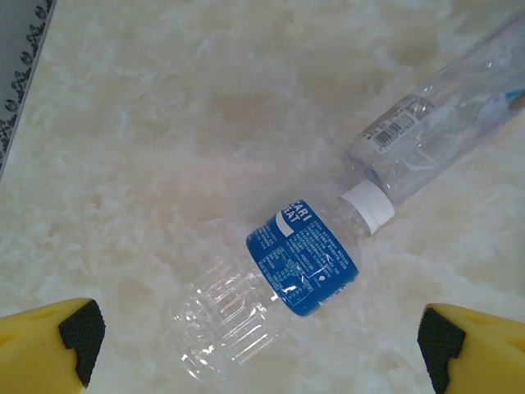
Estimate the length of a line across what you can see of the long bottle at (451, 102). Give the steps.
Physical size ≈ 6.0 cm
Endpoints: (432, 77), (481, 141)
Size in pixels = √((481 - 432)² + (141 - 77)²) = 81 px
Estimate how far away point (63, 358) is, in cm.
7.7
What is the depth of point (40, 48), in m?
0.33
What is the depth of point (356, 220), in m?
0.21
